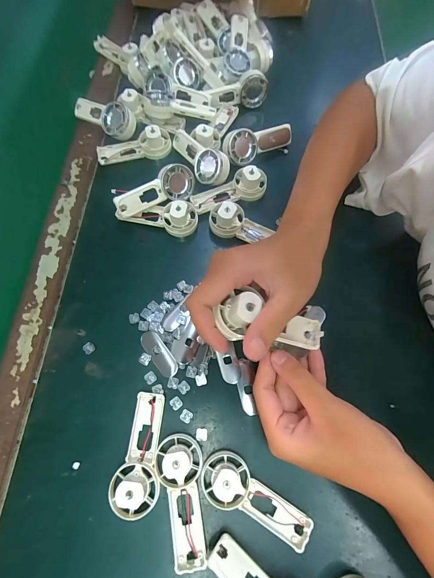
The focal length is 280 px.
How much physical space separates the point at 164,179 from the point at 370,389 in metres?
0.33

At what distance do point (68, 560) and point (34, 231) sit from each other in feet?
6.17

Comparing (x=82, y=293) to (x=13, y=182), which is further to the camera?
(x=13, y=182)

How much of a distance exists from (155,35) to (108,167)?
224 millimetres

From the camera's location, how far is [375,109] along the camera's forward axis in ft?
0.98

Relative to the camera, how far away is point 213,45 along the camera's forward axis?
40.8 cm

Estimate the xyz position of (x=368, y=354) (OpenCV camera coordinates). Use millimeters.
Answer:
(172, 75, 327)

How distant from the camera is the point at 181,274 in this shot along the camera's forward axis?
311mm

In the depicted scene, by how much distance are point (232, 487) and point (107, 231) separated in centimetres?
28.0

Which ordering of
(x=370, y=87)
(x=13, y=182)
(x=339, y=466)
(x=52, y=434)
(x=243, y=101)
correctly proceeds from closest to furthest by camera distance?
(x=339, y=466)
(x=52, y=434)
(x=370, y=87)
(x=243, y=101)
(x=13, y=182)

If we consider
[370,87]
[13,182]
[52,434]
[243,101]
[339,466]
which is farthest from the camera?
[13,182]

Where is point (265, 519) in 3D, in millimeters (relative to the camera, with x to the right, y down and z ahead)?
(39, 186, 225)

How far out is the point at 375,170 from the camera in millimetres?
322

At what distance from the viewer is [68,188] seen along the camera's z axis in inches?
13.76

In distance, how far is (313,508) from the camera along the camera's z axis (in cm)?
24.5

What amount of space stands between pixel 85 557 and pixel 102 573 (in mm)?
18

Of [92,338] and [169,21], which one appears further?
[169,21]

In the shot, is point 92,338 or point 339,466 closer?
point 339,466

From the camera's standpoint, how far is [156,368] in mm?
273

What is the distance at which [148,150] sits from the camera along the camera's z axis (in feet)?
1.17

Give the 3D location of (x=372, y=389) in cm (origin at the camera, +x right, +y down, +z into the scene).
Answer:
(17.1, 11.1, 31.7)

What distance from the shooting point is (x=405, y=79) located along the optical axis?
0.870 ft

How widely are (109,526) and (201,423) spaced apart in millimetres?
108
